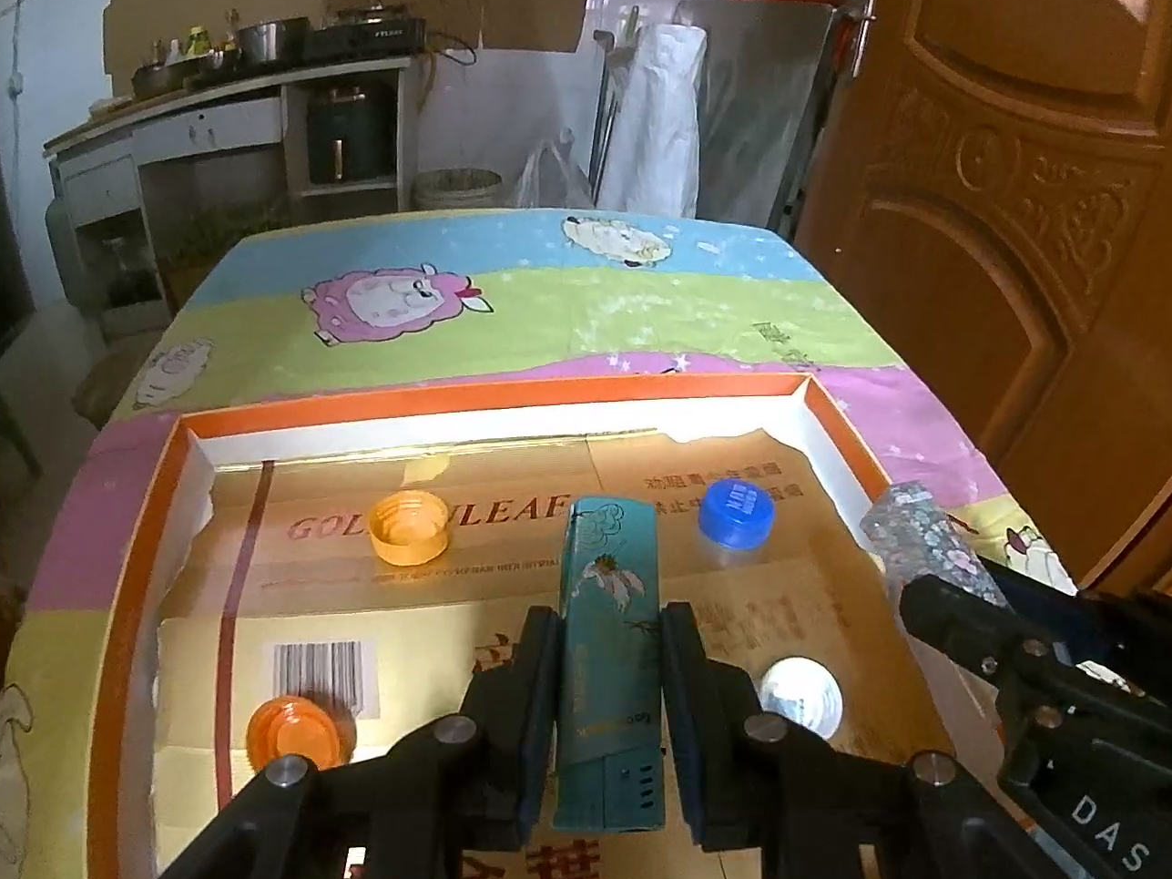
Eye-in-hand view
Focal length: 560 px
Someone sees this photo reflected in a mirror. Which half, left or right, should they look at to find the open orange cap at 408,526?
Right

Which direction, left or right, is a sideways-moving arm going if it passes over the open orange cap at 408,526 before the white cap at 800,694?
Right

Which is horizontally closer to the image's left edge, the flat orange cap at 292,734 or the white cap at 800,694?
The flat orange cap

